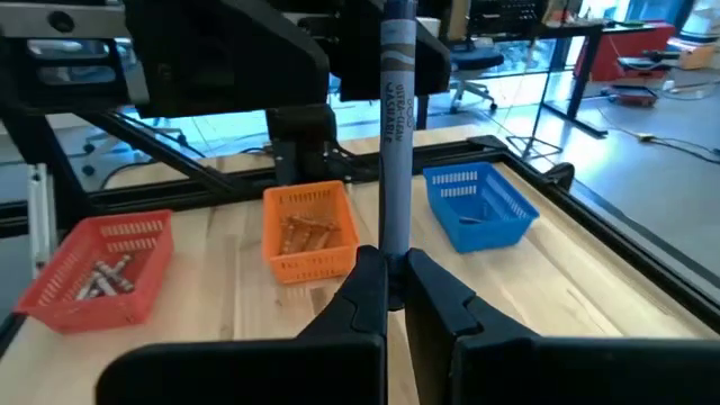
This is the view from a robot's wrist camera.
Q1. How far off is the spot at pixel [12, 237] from the spot at pixel [653, 123]? In cm, please. Leave out the unit.
A1. 392.2

Q2. Is it more than 100 cm from the camera to the spot at pixel [653, 123]? Reply YES or NO.
A2. YES.

Q3. Out of the spot at pixel [368, 23] and the spot at pixel [275, 98], which one is the farther away?
A3. spot at pixel [368, 23]

Q4. What's the distance from my viewpoint to the spot at pixel [159, 313]? In cm, please. Leave out the unit.
A4. 41.3

Q5. distance camera the spot at pixel [12, 237]
In cm, please. Leave out the unit.
A5. 52.9

